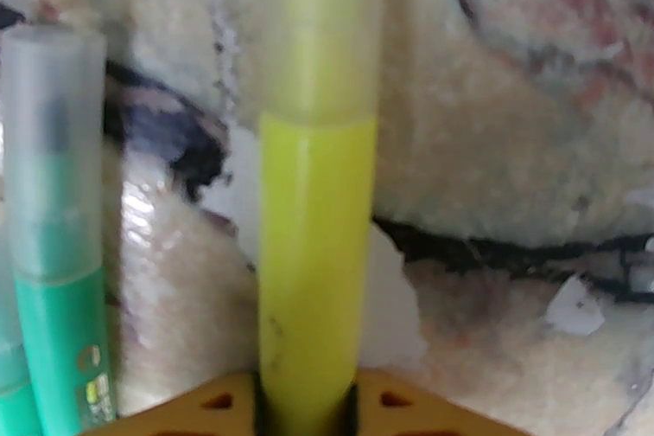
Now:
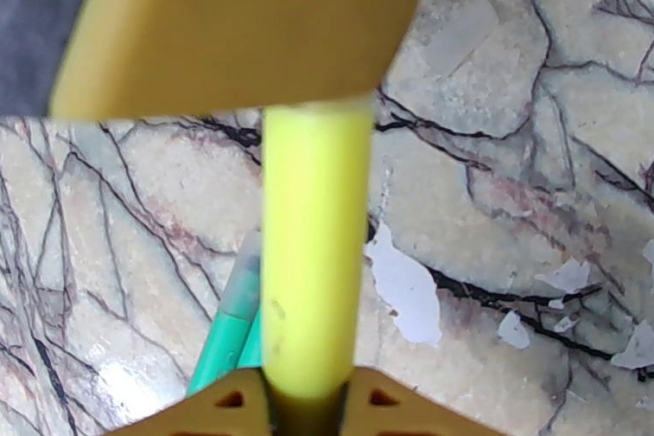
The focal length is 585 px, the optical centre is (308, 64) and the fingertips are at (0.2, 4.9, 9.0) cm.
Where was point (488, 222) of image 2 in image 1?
[522, 86]
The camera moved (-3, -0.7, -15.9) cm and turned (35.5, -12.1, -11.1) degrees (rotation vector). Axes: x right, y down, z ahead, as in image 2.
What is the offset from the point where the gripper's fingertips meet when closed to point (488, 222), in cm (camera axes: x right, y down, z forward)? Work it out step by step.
Same point in image 1: (522, 86)
Lens distortion: small
Corrected for the turn = (522, 86) rotated by (-35.5, 12.1, 11.1) degrees = (720, 635)
Shift in y = 635 - 222 = 413 px
Pixels from centre = 635 - 64 = 571 px
Depth = (focal length * move down - pixels from centre * move ahead) / shift = (585 * (-0.7) - 571 * (-15.9)) / 413 = (-409.5 - (-9078.9)) / 413 = 8669.4 / 413 = 21.0 cm
Right of the camera ≈ 6.9 cm
Down from the camera ≈ 6.1 cm
Offset = (right, down, depth) - fingertips = (6.9, 6.1, 21.0) - (0.2, 4.9, 9.0) = (6.7, 1.2, 12.0) cm
Would the fingertips close on that exact spot? no
